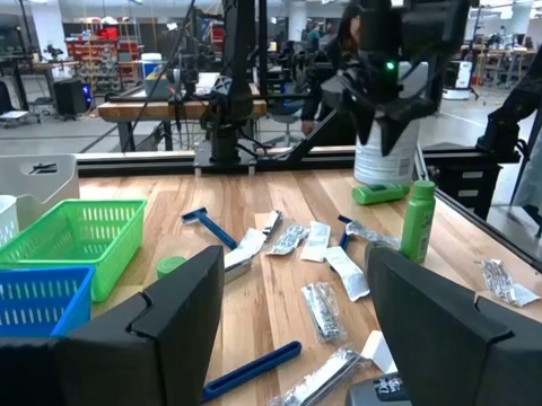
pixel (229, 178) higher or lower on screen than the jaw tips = higher
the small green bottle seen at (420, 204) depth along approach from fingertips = 0.281 meters
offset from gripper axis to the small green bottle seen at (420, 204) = 0.157 meters to the right, 0.079 meters down
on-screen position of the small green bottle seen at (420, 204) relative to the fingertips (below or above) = above
